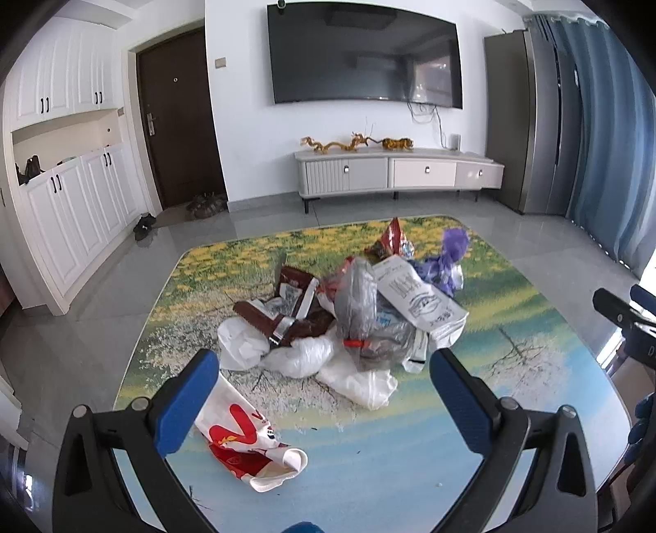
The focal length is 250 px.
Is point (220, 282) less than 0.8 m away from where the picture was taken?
Yep
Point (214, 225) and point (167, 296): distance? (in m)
About 1.57 m
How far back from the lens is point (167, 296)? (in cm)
About 35 cm
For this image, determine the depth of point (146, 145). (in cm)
About 187 cm
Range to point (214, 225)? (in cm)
About 174 cm
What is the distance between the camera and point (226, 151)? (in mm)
About 1653 mm
